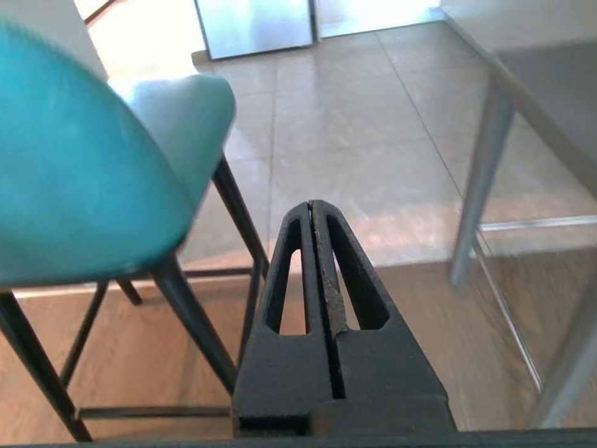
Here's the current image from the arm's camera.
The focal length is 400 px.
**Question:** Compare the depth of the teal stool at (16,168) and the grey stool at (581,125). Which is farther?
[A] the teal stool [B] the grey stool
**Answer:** B

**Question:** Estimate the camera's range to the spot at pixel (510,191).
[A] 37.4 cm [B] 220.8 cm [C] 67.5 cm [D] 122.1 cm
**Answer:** D

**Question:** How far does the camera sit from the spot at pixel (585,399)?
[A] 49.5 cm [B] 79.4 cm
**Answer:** B

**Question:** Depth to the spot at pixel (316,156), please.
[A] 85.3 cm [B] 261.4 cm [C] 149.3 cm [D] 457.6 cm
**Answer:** C

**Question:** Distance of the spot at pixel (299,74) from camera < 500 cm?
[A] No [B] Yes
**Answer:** B

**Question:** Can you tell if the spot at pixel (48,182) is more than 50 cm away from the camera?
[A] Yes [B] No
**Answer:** B

